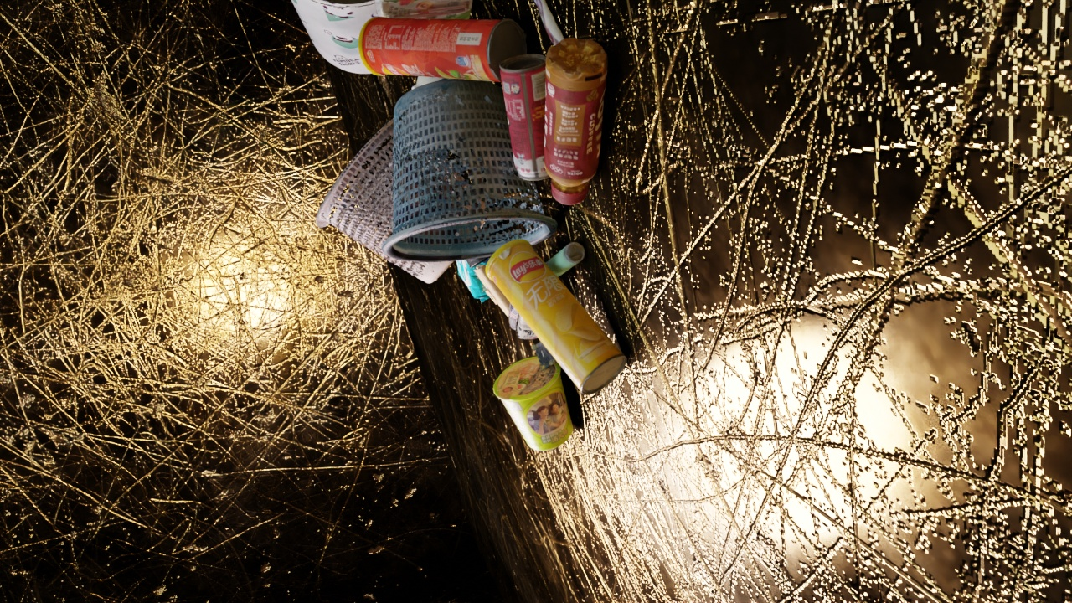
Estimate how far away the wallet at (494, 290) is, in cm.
135.0
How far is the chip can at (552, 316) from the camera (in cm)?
96.2
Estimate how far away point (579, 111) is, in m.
0.737
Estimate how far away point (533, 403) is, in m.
1.175
